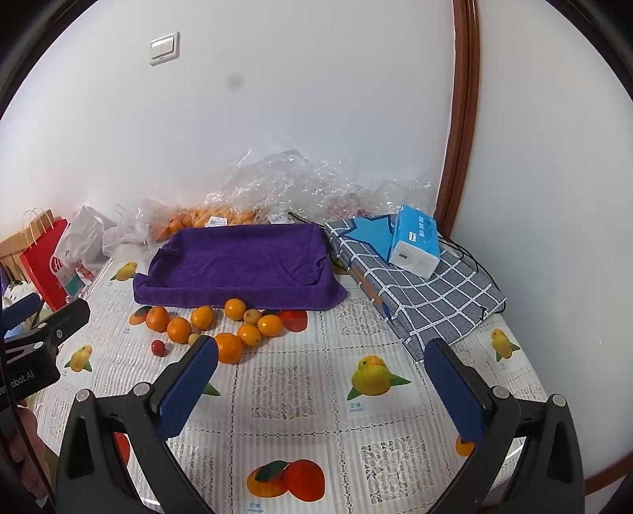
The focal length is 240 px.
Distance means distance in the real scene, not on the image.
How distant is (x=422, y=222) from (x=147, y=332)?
21.86 inches

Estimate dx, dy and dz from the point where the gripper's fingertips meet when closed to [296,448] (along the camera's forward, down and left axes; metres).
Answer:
(0.086, 0.162, 0.029)

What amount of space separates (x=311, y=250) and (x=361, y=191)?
0.244 m

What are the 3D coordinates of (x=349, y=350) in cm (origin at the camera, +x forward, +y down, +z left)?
(32.6, 11.5, -3.9)

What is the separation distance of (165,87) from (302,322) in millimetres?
676

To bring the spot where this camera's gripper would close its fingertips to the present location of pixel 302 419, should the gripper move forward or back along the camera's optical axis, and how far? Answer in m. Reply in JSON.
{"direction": "forward", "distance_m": 0.113}

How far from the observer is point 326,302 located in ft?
1.249

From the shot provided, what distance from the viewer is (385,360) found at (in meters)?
0.315

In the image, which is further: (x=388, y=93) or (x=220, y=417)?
(x=388, y=93)

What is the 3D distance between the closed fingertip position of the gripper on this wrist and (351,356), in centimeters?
21.1

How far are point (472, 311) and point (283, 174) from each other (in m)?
0.524

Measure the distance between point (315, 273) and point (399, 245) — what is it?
156 millimetres

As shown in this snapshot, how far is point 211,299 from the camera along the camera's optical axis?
0.362m

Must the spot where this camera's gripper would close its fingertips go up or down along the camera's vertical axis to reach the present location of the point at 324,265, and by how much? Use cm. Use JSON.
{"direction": "up", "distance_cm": 4.2}

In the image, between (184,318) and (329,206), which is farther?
(329,206)

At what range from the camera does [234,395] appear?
261 mm

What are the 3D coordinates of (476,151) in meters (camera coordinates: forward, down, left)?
(0.510, -0.322, -0.425)

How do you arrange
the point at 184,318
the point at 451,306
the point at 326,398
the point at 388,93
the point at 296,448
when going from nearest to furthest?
the point at 296,448 → the point at 326,398 → the point at 184,318 → the point at 451,306 → the point at 388,93

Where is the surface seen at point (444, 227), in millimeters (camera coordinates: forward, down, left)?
(692, -130, -388)

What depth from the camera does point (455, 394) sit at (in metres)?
0.074

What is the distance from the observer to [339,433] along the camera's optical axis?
0.758 feet

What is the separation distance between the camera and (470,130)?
49.6 cm

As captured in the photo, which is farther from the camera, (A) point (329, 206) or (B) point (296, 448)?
(A) point (329, 206)

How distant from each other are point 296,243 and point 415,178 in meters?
0.410

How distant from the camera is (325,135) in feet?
1.821

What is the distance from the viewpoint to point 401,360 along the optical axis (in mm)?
316

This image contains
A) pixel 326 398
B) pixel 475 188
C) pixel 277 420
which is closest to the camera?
pixel 277 420
